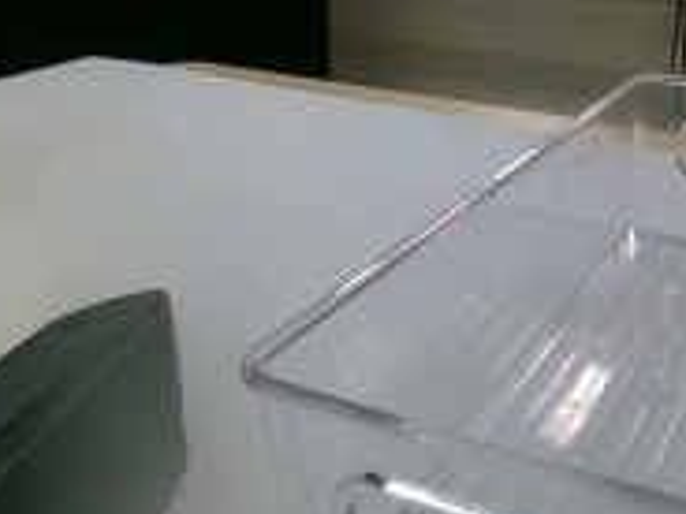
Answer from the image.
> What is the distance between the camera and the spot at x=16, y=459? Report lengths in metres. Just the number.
0.064
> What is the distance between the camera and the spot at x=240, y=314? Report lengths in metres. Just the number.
0.325
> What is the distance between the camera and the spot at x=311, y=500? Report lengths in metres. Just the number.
0.156
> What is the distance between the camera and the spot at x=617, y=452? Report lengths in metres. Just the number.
0.228
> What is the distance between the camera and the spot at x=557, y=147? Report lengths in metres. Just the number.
0.260
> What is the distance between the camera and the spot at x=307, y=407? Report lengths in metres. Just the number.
0.145
